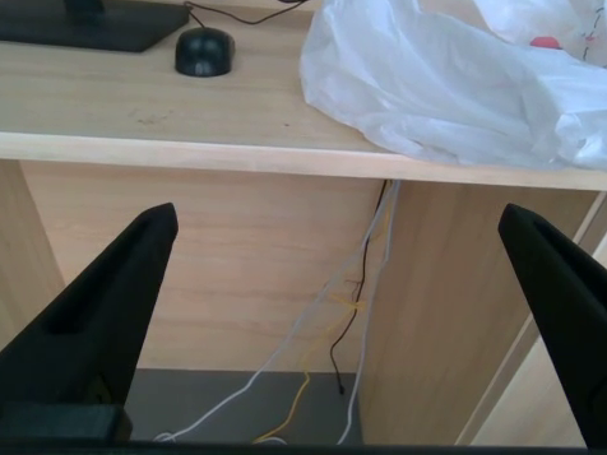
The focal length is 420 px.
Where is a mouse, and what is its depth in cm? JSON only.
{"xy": [204, 47], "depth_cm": 36.6}
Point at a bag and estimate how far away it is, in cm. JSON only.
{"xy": [457, 96], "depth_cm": 23.4}
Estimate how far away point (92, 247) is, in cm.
88.5
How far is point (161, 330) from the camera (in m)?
1.037
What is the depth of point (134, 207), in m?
0.831
